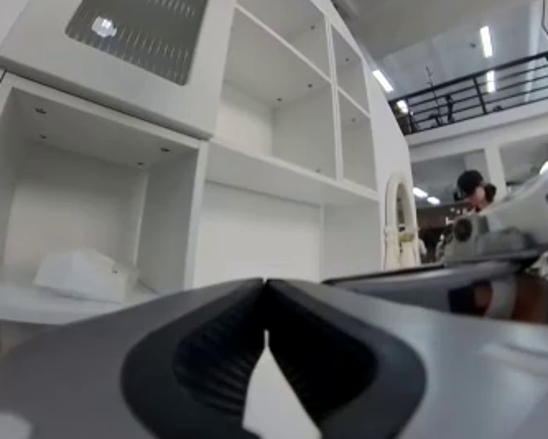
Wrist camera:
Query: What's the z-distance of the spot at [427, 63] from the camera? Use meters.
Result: I'd say 4.44m.
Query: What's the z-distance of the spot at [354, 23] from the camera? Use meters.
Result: I'd say 4.31m.
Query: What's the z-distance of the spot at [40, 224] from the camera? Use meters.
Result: I'd say 0.36m.
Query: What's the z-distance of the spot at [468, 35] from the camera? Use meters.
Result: I'd say 3.49m.
